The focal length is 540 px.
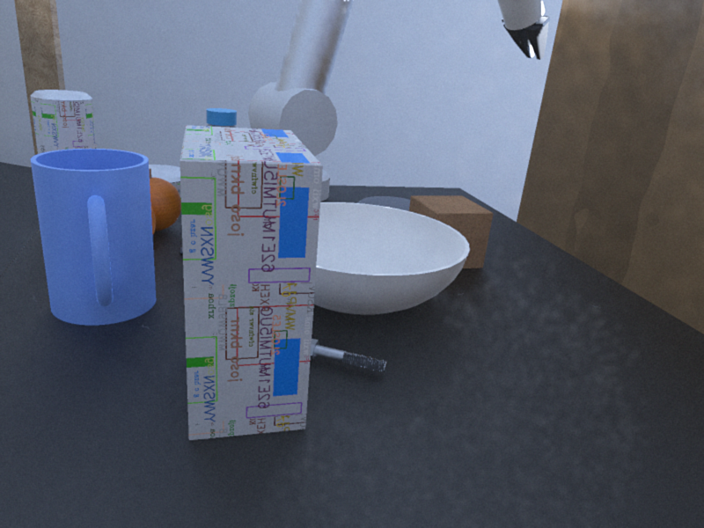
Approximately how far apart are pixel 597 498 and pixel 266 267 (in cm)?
20.2

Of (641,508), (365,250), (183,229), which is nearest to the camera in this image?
(183,229)

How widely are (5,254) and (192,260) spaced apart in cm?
253.5

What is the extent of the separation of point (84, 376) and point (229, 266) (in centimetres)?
14.7

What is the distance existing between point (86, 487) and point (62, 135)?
0.380 meters

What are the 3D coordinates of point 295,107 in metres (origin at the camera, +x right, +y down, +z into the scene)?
(-0.069, -0.191, 0.660)

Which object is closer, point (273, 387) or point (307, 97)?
point (273, 387)

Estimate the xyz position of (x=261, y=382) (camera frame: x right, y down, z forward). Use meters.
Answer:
(-0.047, 0.062, 0.281)

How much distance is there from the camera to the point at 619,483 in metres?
0.283

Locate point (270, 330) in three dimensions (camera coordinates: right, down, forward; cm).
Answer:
(-4.1, 3.3, 27.1)

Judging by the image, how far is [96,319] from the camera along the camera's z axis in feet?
1.258

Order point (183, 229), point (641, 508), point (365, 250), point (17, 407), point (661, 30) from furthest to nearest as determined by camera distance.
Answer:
1. point (661, 30)
2. point (365, 250)
3. point (17, 407)
4. point (641, 508)
5. point (183, 229)

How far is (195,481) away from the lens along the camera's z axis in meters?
0.259

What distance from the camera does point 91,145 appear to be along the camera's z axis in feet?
1.768

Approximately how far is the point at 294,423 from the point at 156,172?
468 mm

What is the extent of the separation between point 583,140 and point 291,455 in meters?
0.680

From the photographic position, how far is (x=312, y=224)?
0.255m

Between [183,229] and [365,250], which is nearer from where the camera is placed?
[183,229]

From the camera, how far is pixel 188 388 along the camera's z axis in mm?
272

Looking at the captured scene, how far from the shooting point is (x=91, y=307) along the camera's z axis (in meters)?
0.380

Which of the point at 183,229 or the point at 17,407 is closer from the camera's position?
the point at 183,229

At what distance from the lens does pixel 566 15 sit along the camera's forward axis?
2.670 ft

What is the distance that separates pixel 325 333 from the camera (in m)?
0.402
